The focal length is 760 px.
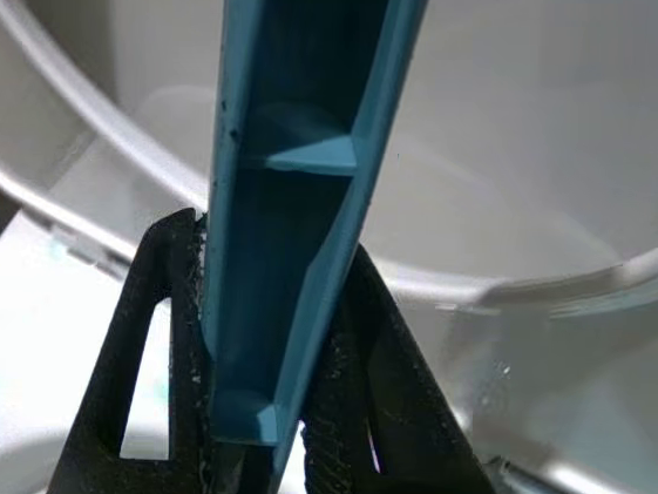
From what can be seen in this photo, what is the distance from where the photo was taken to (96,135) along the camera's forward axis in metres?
0.307

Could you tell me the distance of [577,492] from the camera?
29.2cm

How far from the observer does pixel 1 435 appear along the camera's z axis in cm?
35.2

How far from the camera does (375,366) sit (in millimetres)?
98

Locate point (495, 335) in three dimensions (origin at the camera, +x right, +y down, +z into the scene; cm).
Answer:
(5.3, 3.0, 26.6)

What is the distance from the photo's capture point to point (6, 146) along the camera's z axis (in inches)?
13.98

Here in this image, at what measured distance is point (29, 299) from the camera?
1.272 ft

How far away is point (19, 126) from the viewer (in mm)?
335

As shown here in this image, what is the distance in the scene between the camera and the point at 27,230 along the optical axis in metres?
0.409

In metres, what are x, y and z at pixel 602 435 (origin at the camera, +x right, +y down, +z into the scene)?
(0.089, 0.063, 0.273)

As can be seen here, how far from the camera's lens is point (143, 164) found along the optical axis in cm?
28.4

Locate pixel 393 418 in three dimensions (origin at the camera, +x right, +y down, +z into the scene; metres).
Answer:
(0.007, 0.020, 0.091)
